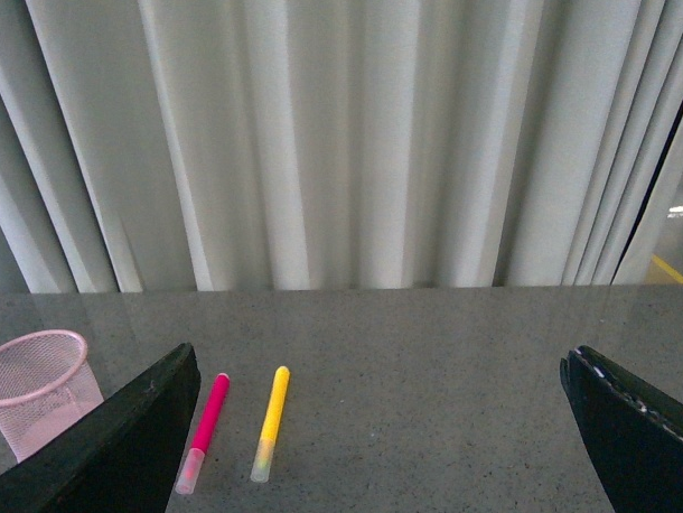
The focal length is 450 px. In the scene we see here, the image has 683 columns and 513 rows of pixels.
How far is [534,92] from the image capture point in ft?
1.833

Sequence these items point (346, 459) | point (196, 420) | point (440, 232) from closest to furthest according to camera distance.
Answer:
point (346, 459) → point (196, 420) → point (440, 232)

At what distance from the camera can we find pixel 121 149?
579 millimetres

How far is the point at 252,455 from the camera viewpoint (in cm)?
41.2

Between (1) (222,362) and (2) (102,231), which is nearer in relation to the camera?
(1) (222,362)

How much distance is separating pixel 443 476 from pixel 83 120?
21.73 inches

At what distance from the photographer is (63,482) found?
0.060 m

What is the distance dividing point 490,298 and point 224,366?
1.242ft

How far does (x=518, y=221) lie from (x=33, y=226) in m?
0.682

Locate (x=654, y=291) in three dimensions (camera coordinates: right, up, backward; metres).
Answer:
(0.454, -0.051, -0.645)

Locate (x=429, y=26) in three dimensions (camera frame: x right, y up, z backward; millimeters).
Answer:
(96, 252, -487)

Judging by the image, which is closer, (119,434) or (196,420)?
(119,434)

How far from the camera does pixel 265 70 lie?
1.718ft

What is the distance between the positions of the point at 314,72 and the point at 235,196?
0.690ft

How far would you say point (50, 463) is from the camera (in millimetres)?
63

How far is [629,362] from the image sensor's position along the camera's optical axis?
51.8 cm

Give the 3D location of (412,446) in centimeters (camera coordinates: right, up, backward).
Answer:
(6.7, -17.9, -41.9)

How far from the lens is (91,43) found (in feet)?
1.666

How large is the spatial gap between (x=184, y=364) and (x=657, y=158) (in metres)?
0.642

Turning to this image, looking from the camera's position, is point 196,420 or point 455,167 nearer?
point 196,420

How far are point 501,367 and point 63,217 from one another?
0.591m

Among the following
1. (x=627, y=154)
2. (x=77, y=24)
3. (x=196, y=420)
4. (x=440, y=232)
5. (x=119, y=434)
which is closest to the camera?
(x=119, y=434)

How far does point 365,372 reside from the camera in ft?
1.662
